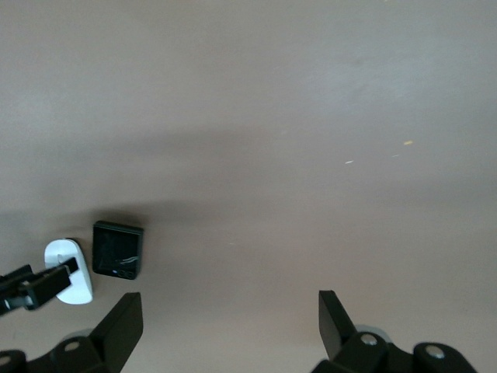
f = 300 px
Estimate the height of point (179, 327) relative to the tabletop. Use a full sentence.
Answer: Point (179, 327) is 0.0cm above the tabletop.
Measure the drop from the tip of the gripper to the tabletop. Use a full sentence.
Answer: The fingertips are 27.0cm off the tabletop.
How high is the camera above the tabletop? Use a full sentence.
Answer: The camera is 41.2cm above the tabletop.
